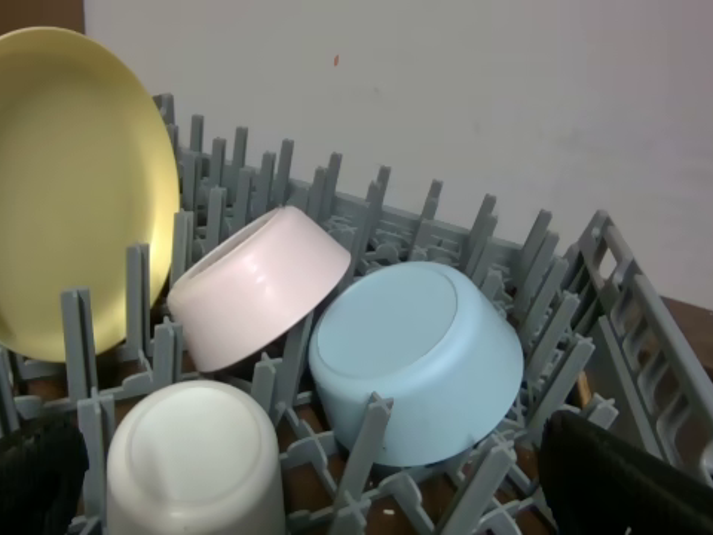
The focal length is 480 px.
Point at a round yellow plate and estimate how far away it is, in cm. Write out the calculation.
Position in the image: (45, 186)
Endpoints: (45, 28), (45, 360)
Size in pixels = 360 − 28 = 332 px
Actual size ≈ 17.4 cm
Distance = focal length × actual size ÷ size in pixels = 480 × 17.4 ÷ 332 = 25.2 cm
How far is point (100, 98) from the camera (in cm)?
29.9
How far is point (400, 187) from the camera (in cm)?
59.8
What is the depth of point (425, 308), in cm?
24.9
